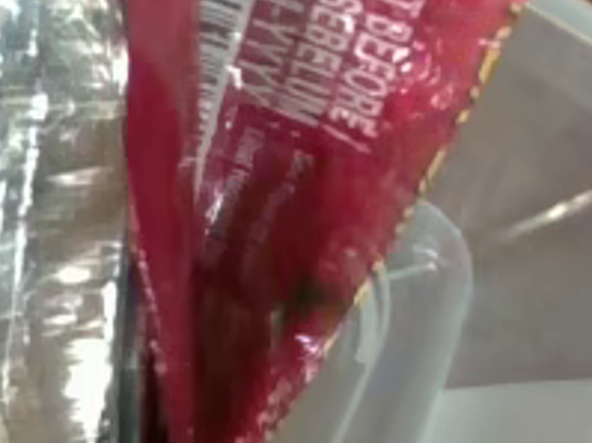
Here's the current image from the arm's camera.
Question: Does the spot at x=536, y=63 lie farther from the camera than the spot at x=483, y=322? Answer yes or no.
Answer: no

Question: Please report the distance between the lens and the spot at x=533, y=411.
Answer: 20.2 centimetres

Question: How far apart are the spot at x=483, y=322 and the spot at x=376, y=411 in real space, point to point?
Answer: 3.6 centimetres

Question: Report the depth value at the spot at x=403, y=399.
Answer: 26.3 centimetres

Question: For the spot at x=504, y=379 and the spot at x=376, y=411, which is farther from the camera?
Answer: the spot at x=376, y=411

